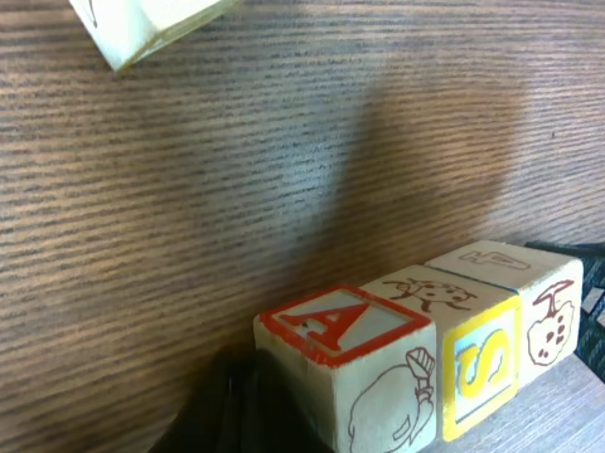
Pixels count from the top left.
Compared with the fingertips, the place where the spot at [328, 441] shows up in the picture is lower.
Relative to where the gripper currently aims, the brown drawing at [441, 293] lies 52mm right and 11mm up.
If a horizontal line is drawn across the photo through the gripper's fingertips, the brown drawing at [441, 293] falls above it.
